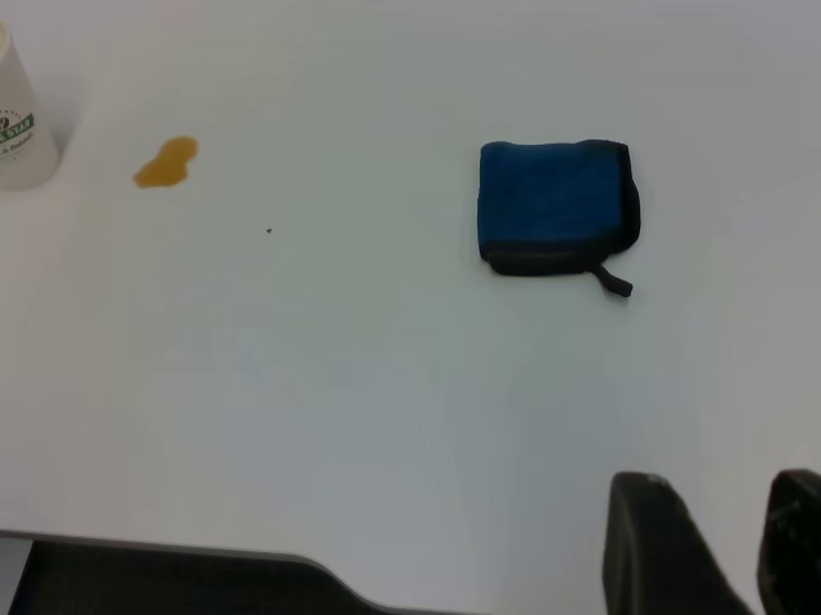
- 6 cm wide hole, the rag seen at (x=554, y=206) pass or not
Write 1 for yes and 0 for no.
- 0
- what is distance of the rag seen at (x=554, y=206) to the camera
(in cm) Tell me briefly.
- It's 57.6 cm away.
